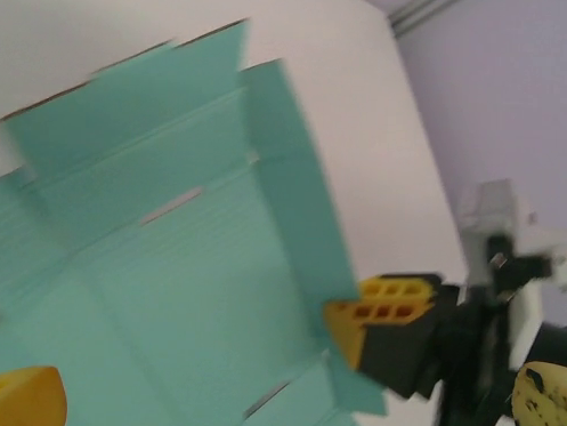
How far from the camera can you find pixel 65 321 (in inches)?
8.22

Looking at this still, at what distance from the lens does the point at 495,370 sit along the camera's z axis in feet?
0.733

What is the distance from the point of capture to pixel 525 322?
21.0cm

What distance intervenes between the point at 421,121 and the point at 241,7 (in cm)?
37.6

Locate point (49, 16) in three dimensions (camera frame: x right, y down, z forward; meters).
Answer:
(-0.150, -0.125, 0.285)

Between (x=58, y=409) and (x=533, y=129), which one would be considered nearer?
(x=58, y=409)

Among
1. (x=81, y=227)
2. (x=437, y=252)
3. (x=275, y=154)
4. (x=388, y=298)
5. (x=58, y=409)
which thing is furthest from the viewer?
(x=437, y=252)

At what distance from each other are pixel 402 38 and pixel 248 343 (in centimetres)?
64.7

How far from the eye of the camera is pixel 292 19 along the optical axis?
1.673 ft

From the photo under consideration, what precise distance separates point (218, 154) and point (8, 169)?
11.5cm

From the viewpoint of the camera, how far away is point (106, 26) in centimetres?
31.6

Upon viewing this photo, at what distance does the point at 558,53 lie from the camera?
618 millimetres

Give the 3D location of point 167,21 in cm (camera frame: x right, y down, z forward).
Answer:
(-9.4, -15.4, 36.2)

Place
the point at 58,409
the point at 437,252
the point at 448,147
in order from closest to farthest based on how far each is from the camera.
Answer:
1. the point at 58,409
2. the point at 437,252
3. the point at 448,147

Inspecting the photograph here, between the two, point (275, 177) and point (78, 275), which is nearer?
point (78, 275)

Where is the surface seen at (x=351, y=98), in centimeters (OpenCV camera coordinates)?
(8.5, -14.2, 56.0)

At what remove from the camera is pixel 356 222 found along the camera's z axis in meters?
0.478

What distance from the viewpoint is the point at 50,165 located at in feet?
0.595

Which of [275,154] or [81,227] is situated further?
[275,154]

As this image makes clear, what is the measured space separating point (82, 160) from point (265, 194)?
10.2 cm

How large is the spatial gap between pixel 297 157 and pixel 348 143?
29.1cm

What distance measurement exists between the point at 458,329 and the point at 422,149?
483mm

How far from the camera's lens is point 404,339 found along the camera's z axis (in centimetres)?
24.5
